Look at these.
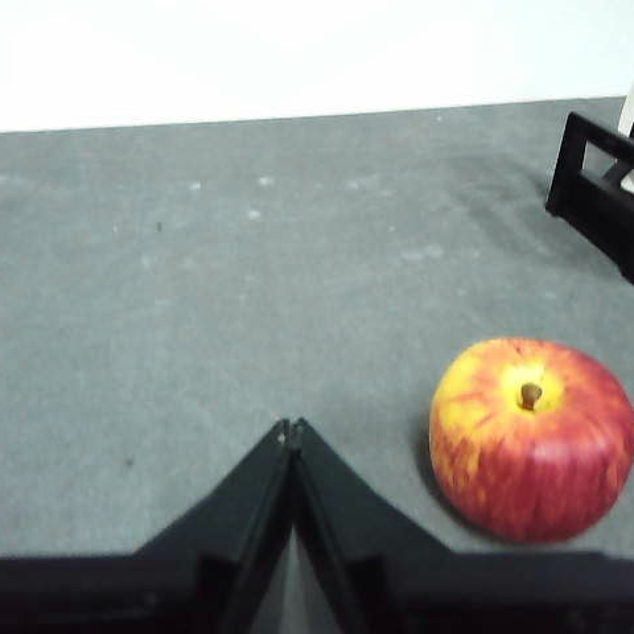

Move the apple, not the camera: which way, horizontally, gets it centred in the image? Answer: left
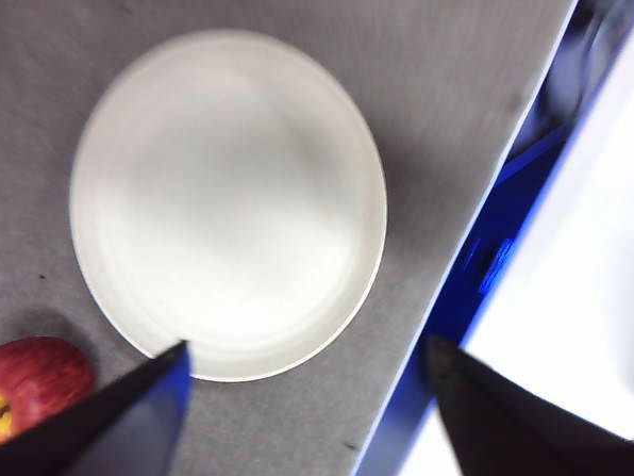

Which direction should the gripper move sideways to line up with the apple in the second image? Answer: left
